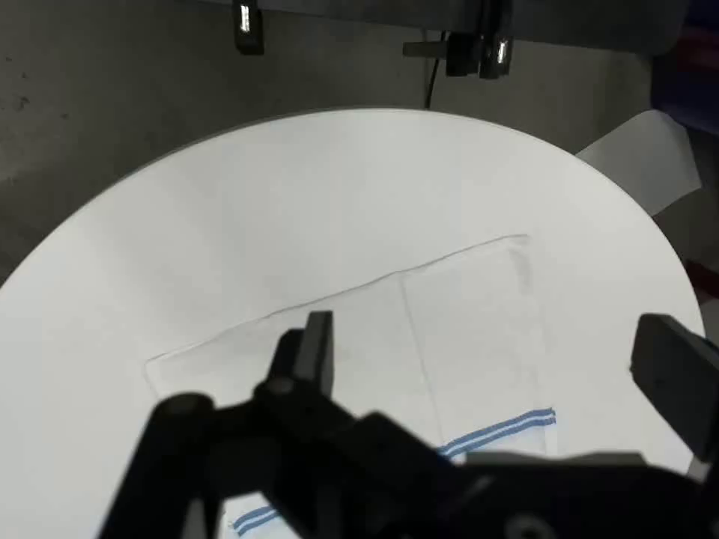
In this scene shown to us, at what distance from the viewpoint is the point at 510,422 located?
643 mm

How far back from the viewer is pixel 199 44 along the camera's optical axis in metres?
1.107

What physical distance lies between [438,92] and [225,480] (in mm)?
1233

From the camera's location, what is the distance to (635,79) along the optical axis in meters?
1.282

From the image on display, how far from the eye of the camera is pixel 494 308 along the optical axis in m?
0.583

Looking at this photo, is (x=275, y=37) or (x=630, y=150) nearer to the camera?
(x=275, y=37)

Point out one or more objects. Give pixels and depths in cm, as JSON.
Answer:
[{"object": "towel", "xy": [475, 337], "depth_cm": 59.4}]

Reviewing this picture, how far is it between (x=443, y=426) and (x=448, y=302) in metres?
0.158

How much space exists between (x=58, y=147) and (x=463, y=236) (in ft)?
3.134

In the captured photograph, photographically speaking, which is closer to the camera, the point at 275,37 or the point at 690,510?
the point at 690,510

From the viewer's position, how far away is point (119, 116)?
1140 mm

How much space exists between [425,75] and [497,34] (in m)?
0.764

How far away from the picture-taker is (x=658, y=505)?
0.086 m

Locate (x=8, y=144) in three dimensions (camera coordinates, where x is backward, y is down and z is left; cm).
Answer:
(-112.7, -24.9, 69.9)

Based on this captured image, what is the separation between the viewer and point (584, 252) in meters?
0.575

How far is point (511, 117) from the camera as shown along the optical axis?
4.216 ft

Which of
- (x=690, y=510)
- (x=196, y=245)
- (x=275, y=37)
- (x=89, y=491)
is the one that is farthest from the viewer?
(x=275, y=37)

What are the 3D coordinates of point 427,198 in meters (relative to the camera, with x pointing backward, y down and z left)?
(-0.530, -0.069, -0.066)
